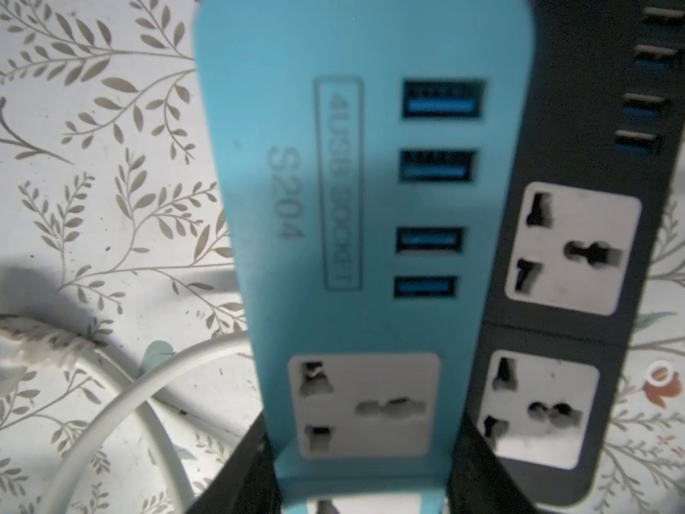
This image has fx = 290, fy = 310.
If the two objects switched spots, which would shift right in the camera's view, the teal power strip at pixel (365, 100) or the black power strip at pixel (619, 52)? the teal power strip
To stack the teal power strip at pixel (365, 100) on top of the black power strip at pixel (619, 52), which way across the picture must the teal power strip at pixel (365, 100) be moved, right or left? right
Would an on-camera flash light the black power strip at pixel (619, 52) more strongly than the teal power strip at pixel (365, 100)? no
